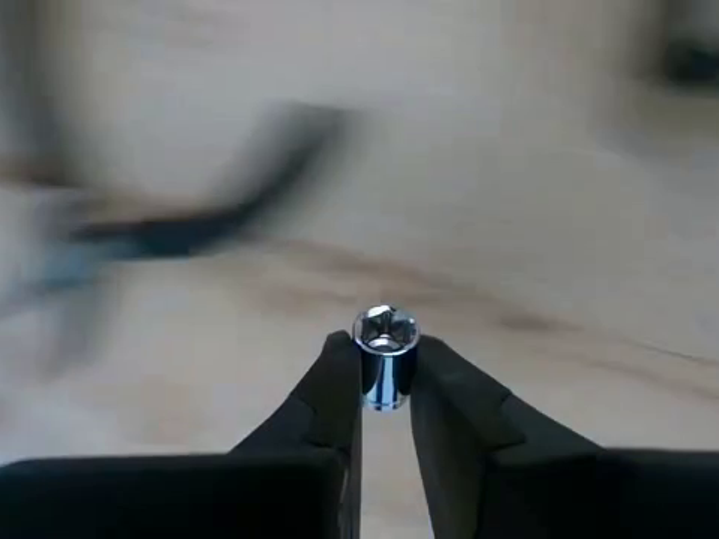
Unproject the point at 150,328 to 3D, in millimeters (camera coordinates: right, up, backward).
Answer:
(-75, -21, -170)

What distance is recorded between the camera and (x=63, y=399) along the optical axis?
21.0 centimetres

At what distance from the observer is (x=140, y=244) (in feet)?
0.478

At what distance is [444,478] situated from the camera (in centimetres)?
7.4

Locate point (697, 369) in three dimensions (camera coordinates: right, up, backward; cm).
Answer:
(7.6, -2.3, -11.1)

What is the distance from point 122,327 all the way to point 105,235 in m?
0.042

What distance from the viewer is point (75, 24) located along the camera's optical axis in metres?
0.130

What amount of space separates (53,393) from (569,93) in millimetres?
232

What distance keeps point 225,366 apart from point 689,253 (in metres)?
0.135

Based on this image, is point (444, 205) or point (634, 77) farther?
point (444, 205)

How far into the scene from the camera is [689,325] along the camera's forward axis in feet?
0.353

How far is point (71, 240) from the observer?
16.6 cm

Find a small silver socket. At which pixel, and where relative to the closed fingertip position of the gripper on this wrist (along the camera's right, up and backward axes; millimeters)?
(381, 352), offset (-2, 3, 20)

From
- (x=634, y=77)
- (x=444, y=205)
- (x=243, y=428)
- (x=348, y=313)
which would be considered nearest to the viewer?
(x=634, y=77)

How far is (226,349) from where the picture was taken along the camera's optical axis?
6.33 inches

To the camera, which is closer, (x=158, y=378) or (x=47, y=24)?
(x=47, y=24)

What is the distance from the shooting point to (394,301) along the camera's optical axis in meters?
0.131

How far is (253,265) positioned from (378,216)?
1.69 inches
